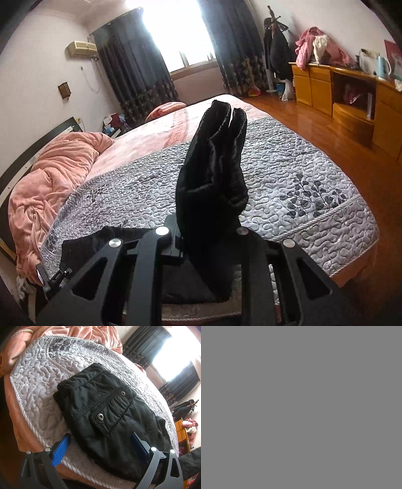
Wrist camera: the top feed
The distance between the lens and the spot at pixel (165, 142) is 102.0cm.
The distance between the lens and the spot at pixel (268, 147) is 61.0cm.
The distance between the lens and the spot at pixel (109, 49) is 224.8cm.
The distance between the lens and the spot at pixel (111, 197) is 67.3cm.
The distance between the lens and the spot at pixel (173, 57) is 280.1cm.
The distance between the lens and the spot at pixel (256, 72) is 302.8cm.
